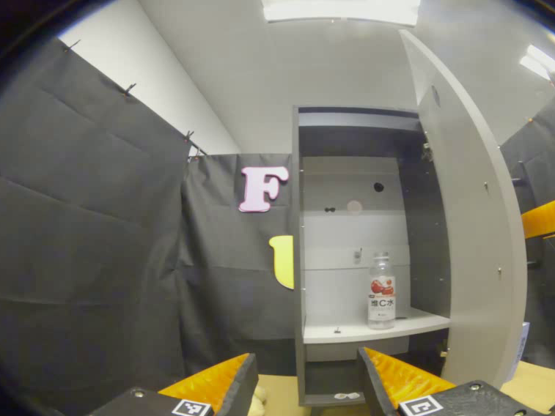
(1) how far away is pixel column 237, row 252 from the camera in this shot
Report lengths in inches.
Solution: Its depth is about 46.9 inches.
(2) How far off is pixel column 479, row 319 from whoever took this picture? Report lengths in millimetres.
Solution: 271 millimetres.
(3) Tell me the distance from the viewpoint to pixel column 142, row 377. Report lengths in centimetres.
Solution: That's 60.3 centimetres.
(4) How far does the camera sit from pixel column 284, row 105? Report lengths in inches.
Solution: The depth is 106.8 inches.
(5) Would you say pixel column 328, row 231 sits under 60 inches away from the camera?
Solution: yep
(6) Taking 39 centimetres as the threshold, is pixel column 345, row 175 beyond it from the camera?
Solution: yep
